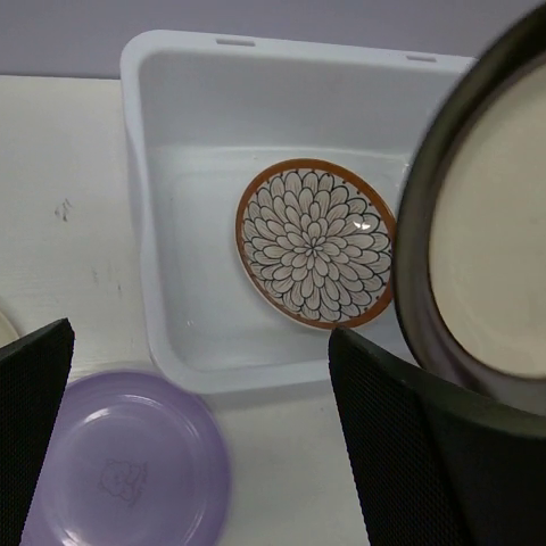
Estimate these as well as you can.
Q1. Give me the fingertip distance to the lavender plate at pixel 134,474. [mm] Digits only.
A1. 315

